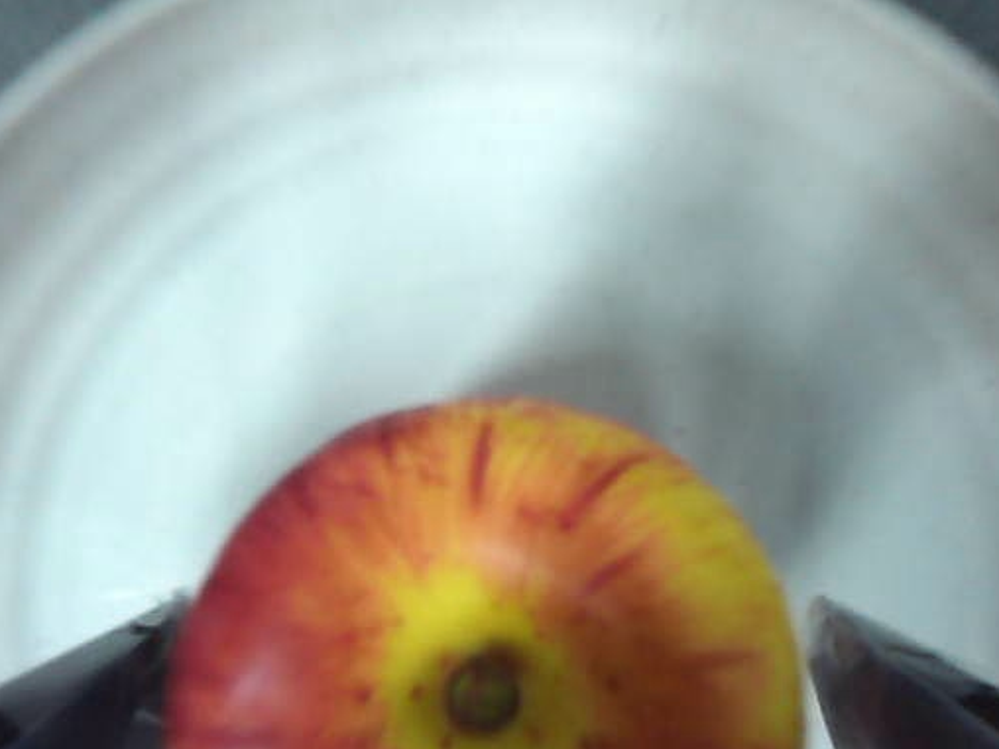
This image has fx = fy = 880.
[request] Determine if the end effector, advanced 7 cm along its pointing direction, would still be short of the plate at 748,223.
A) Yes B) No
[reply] B)
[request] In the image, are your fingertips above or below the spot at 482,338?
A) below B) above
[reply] A)
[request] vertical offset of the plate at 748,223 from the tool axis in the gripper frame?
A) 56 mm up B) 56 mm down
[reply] A)
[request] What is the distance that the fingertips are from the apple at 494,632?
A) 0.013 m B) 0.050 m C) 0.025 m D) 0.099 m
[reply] B)
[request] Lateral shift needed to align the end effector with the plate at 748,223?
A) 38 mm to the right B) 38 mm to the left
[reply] A)
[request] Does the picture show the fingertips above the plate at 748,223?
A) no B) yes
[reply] A)
